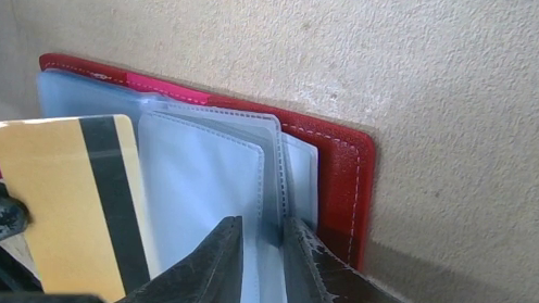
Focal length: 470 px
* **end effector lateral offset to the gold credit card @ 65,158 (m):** 0.07 left
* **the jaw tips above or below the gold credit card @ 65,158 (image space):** below
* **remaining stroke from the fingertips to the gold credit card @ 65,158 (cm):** 3
